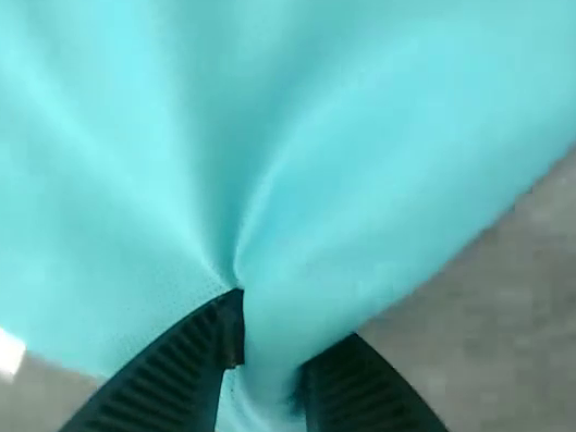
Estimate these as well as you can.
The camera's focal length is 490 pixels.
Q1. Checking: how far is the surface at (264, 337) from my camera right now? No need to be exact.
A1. 5 inches

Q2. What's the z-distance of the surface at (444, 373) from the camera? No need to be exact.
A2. 6 inches

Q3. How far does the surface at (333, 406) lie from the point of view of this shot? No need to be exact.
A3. 4 inches

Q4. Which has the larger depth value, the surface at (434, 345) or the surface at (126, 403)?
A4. the surface at (434, 345)

